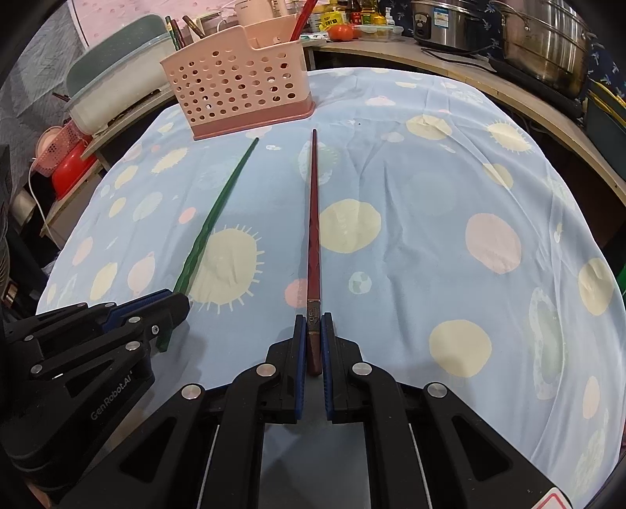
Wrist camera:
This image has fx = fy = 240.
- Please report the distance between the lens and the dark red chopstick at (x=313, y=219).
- 16.6 cm.
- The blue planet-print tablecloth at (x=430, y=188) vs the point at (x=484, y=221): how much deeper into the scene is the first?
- 2.4 cm.
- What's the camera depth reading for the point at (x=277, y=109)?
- 26.4 cm.
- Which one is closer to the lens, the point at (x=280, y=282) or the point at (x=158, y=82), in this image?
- The point at (x=280, y=282).
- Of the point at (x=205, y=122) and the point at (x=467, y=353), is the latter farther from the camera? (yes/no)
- No.
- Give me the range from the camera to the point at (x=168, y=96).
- 43.8 cm.
